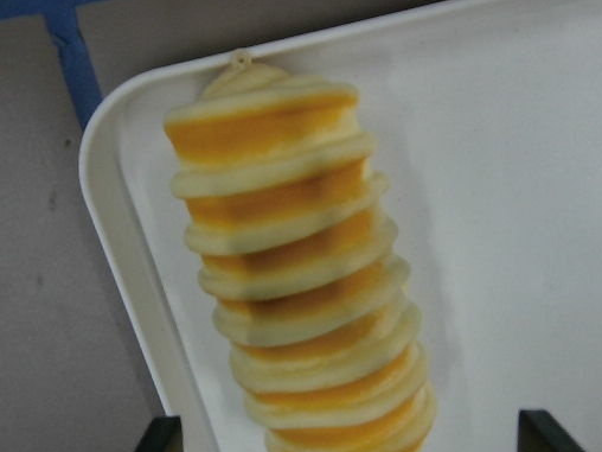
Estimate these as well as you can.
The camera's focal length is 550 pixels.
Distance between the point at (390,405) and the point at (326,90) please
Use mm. 102 millimetres
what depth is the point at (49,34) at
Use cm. 17.4 centimetres
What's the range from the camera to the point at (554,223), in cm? 20.4 centimetres
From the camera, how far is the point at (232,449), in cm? 23.0 centimetres
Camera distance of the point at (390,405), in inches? 7.0 inches
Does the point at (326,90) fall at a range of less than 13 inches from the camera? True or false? true
